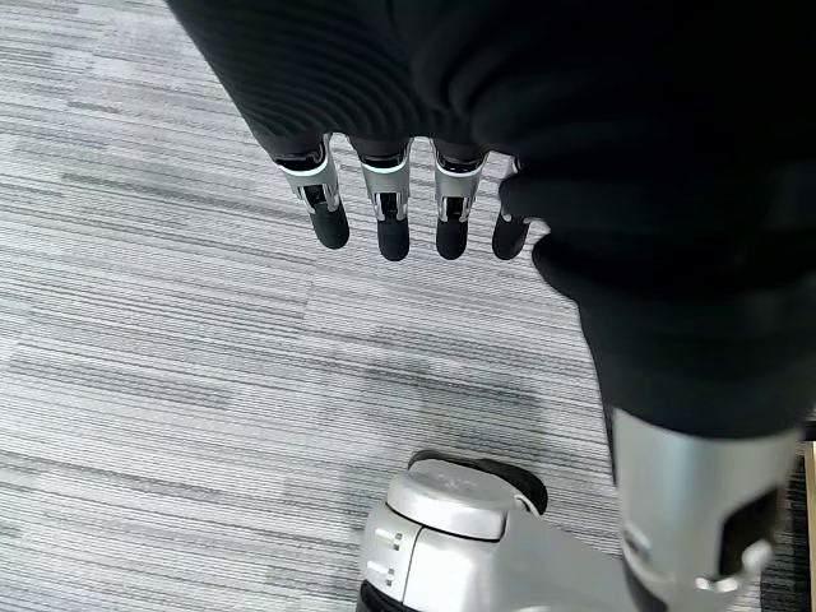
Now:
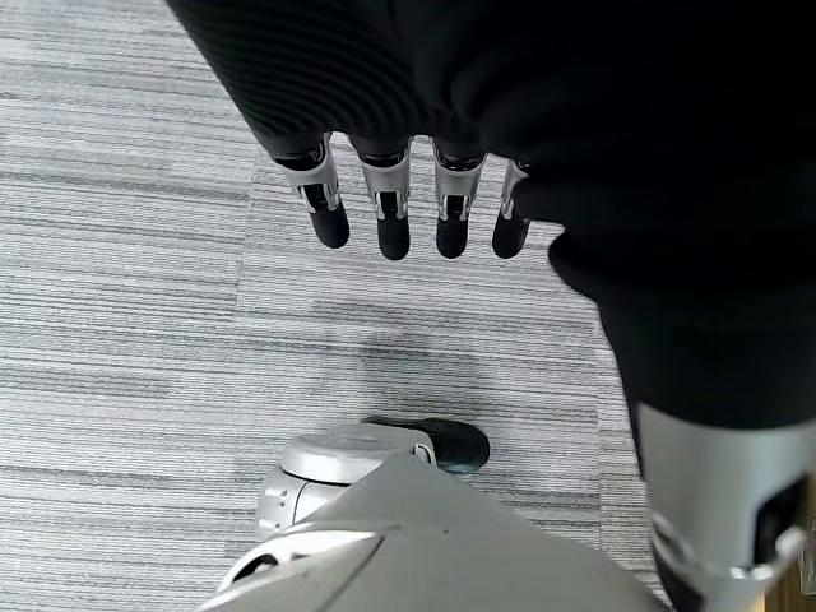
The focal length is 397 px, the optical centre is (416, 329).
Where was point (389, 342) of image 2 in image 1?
[448, 374]
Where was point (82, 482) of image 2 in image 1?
[133, 487]
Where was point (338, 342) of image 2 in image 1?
[397, 369]
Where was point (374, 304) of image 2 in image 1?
[435, 334]
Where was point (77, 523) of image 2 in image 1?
[123, 529]
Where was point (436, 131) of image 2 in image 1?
on the gripper
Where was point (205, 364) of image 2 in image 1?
[267, 378]
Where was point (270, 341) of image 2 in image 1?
[332, 361]
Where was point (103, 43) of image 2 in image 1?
[205, 71]
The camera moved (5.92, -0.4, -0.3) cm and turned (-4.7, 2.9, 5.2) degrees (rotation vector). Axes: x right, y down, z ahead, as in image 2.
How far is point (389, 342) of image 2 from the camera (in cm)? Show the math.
Same point in image 1: (448, 374)
Lens distortion: small
Corrected for the turn = (448, 374) rotated by (4.7, -2.9, -5.2) degrees = (430, 339)
Disparity in x = 430 - 389 = 41 px
Pixels from centre = 430 - 416 = 14 px
Depth = (focal length * move right - pixels from centre * move ahead) / disparity = (397 * 5.92 - 14 * (-0.3)) / 41 = (2350.24 - (-4.2)) / 41 = 2354.44 / 41 = 57.4 cm
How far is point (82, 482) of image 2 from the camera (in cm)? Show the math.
Same point in image 1: (133, 487)
Lens distortion: small
Corrected for the turn = (133, 487) rotated by (4.7, -2.9, -5.2) degrees = (126, 481)
Disparity in x = 126 - 82 = 44 px
Pixels from centre = 126 - 416 = -290 px
Depth = (focal length * move right - pixels from centre * move ahead) / disparity = (397 * 5.92 - (-290) * (-0.3)) / 44 = (2350.24 - 87) / 44 = 2263.24 / 44 = 51.4 cm
